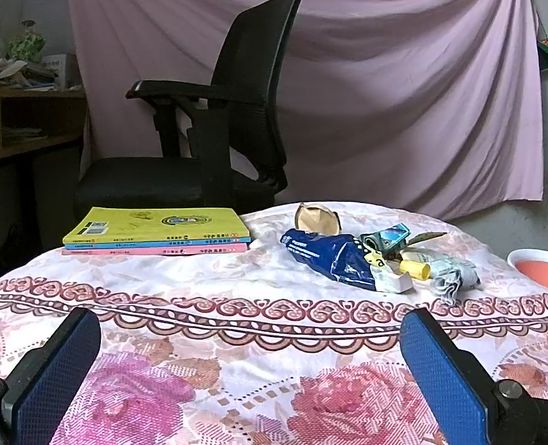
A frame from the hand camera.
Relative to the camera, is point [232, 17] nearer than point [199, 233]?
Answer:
no
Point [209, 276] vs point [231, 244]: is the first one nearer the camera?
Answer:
yes
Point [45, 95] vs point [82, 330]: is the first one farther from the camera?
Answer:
yes
